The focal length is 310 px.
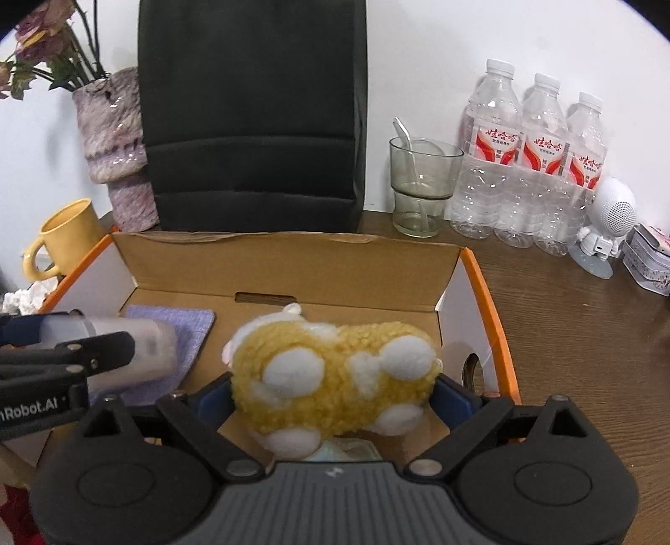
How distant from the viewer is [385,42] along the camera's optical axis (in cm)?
26.7

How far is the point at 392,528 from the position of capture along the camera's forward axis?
0.130 ft

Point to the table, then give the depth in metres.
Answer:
(586, 319), 0.262 metres

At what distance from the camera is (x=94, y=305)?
230 millimetres

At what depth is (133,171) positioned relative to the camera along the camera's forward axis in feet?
1.054

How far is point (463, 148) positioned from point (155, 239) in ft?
1.133

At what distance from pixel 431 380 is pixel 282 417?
6.4 centimetres

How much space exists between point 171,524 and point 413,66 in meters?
0.418

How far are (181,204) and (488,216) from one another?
0.382m

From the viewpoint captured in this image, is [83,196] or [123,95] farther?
[83,196]

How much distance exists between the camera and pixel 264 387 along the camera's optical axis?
11.5cm

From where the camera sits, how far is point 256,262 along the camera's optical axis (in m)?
0.253

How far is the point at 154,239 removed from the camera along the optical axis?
0.246 meters

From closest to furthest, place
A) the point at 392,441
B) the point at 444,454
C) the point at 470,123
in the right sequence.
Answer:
the point at 444,454
the point at 392,441
the point at 470,123

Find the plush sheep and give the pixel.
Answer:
[331,377]

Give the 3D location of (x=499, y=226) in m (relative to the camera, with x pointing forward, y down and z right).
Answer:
(0.357, -0.098, 0.212)

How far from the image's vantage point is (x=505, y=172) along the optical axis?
0.980 feet

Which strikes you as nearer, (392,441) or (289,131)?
(392,441)

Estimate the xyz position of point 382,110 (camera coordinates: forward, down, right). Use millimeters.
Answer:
(330, -237, 57)
